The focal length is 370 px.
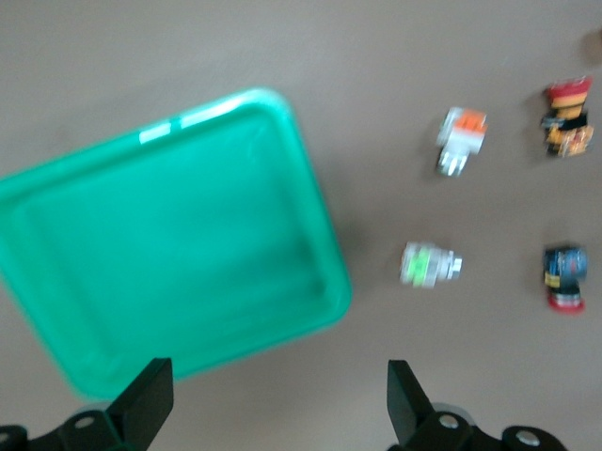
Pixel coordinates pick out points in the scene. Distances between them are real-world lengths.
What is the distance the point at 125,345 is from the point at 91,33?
0.34m

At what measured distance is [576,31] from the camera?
1.247ft

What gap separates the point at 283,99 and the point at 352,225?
15.6 cm

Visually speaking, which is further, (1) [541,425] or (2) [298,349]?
(1) [541,425]

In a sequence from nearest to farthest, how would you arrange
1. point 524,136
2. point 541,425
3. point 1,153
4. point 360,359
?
point 1,153 → point 524,136 → point 360,359 → point 541,425

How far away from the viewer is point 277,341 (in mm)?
416

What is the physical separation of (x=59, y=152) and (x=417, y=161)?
1.244 ft

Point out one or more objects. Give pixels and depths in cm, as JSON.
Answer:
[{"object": "green tray", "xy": [170, 255], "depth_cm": 40.9}, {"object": "lime-green button", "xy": [428, 266], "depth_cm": 42.0}]

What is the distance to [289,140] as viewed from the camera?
1.183 ft

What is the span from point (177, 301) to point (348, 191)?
0.23 meters

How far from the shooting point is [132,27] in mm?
349

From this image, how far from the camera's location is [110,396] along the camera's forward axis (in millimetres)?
415

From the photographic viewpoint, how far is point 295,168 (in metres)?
0.37

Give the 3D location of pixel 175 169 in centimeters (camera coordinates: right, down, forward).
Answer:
(-13.6, -6.4, 38.5)

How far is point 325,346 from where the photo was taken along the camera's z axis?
456mm

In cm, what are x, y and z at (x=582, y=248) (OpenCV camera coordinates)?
(34.6, 2.4, 44.8)

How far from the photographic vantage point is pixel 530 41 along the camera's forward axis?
1.245 feet

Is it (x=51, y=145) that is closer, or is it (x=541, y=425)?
(x=51, y=145)
